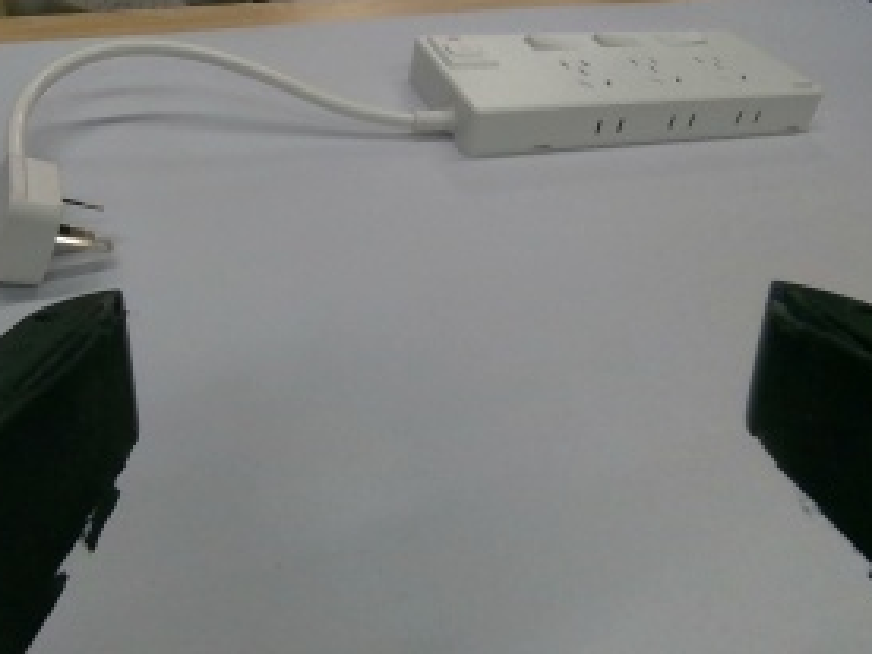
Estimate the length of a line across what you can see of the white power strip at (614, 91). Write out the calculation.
True size ≈ 22.2 cm
Edge pixels: (422, 97), (816, 86)
Apparent size = √((816 - 422)² + (97 - 86)²) = 394 px
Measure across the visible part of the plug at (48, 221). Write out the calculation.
True size ≈ 3.7 cm
Edge pixels: (48, 162), (48, 266)
Apparent size = 266 - 162 = 104 px
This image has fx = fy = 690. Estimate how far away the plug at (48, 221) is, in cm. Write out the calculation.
Depth = focal length · true size / apparent size = 690 · 3.7 / 104 = 24.5 cm
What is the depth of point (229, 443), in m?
0.20
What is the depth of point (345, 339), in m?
0.23
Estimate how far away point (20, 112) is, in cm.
28.8
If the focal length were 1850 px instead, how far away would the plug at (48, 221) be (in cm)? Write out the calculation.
Depth = focal length · true size / apparent size = 1850 · 3.7 / 104 = 65.8 cm
